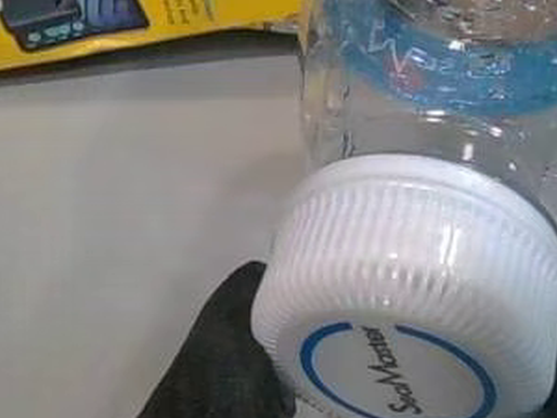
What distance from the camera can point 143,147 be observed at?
218 mm

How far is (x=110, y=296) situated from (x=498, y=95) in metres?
0.11

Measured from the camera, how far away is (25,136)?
22.8 cm

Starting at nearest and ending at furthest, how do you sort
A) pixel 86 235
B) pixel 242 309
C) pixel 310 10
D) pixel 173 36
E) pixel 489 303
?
pixel 489 303
pixel 242 309
pixel 310 10
pixel 86 235
pixel 173 36

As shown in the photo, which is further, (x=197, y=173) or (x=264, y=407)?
(x=197, y=173)

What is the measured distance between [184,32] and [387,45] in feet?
0.50

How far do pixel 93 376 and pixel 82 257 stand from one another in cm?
3.7

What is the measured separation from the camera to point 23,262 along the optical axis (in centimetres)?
18.7

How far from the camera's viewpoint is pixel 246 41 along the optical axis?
25.5 centimetres

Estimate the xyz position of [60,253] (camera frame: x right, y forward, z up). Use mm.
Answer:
(-54, 188, -11)

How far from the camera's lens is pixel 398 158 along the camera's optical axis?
0.07 meters

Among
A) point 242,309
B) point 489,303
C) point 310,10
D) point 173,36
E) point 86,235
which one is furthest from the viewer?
point 173,36

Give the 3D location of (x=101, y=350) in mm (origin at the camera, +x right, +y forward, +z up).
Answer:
(-38, 164, -31)

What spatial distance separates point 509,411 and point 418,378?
10mm

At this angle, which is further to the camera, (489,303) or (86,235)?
(86,235)

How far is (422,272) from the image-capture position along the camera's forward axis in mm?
62

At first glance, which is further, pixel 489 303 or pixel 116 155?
pixel 116 155

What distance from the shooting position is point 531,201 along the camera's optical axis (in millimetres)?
69

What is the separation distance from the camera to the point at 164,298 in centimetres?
17.3

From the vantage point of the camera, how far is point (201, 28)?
0.24 meters

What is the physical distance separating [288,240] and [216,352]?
0.01 m

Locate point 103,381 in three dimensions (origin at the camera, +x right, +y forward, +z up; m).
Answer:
(-0.036, 0.157, -0.036)
